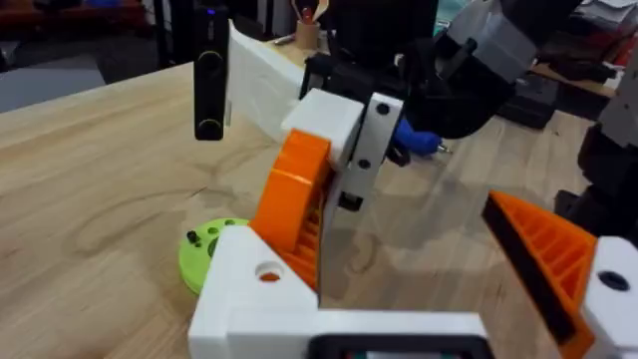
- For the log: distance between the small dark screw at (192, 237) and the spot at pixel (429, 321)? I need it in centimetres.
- Approximately 28.4 centimetres
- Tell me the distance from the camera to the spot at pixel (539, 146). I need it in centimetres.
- Approximately 66.7 centimetres
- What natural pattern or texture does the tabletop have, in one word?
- Woodgrain
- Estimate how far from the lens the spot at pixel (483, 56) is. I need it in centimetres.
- Approximately 27.9 centimetres
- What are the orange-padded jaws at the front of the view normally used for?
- They are used to grip and hold objects.
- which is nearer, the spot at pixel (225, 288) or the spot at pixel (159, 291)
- The spot at pixel (225, 288)
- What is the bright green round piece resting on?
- The wooden table
